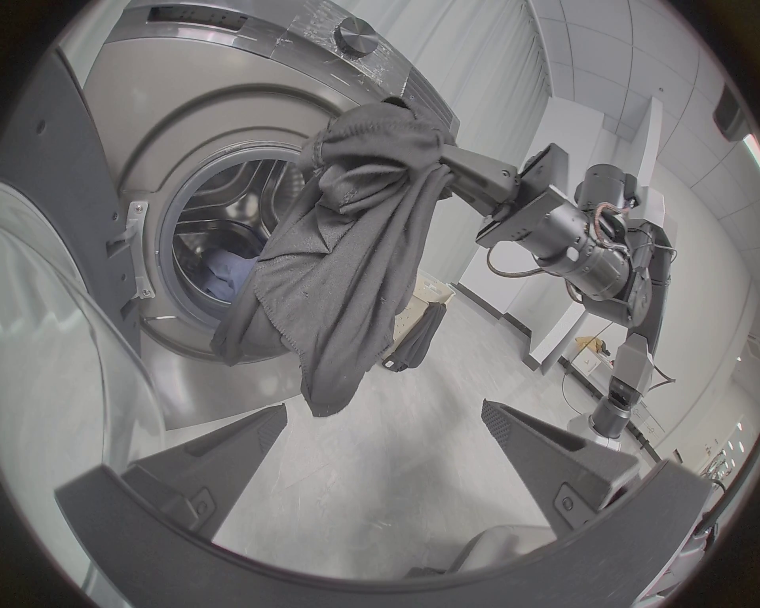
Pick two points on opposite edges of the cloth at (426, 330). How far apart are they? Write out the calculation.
True size ≈ 33.6 cm
Edge pixels: (395, 371), (445, 306)
Size in pixels = sqrt((445 - 395)^2 + (371 - 306)^2) = 82 px
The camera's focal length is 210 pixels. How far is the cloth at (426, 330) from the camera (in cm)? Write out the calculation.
Distance = focal length * true size / size in pixels = 210 * 33.6 / 82 = 86.0 cm
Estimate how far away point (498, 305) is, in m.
2.391
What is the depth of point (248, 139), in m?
0.179
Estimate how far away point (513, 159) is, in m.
1.691
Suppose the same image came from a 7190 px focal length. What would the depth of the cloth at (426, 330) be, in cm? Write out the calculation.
Distance = focal length * true size / size in pixels = 7190 * 33.6 / 82 = 2946.1 cm
